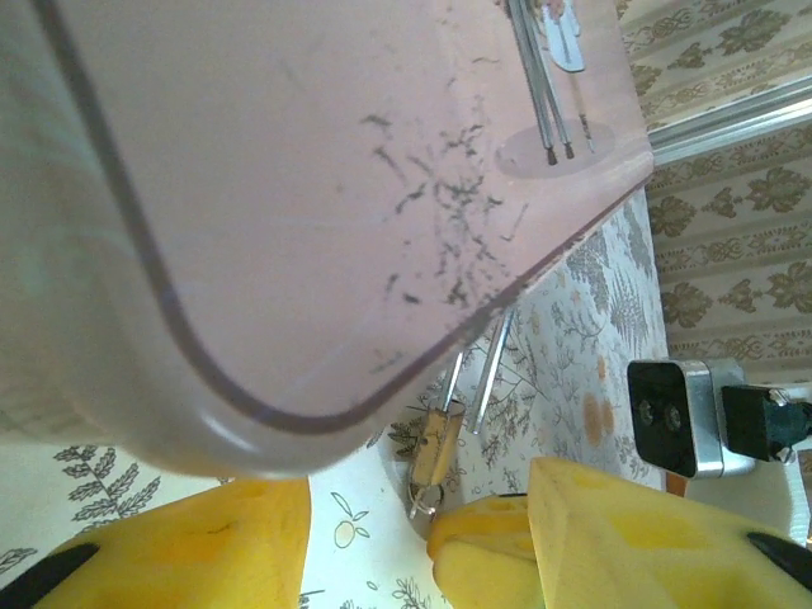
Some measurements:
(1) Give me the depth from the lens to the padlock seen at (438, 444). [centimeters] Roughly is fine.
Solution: 18
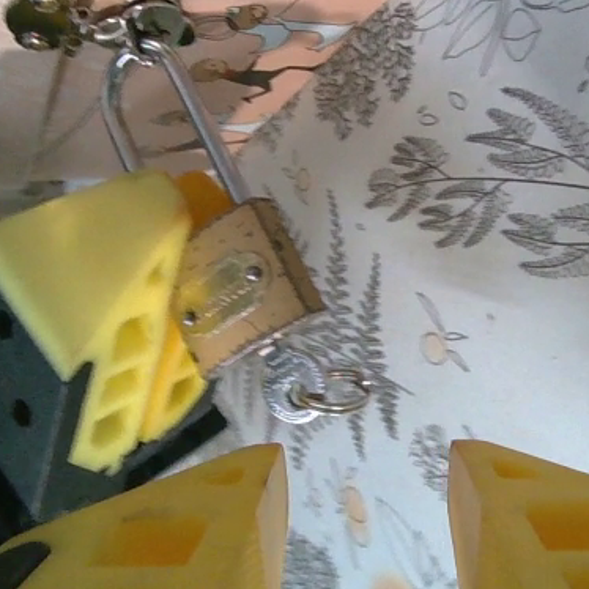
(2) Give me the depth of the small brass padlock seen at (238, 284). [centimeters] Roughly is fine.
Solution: 12
